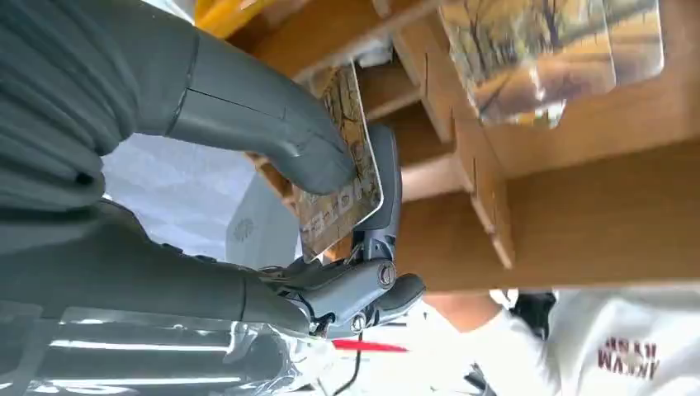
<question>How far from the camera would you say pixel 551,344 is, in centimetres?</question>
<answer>66.3 cm</answer>
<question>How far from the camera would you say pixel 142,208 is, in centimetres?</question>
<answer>293.5 cm</answer>
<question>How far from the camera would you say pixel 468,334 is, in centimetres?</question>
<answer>63.4 cm</answer>
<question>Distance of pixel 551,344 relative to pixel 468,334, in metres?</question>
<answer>0.170 m</answer>
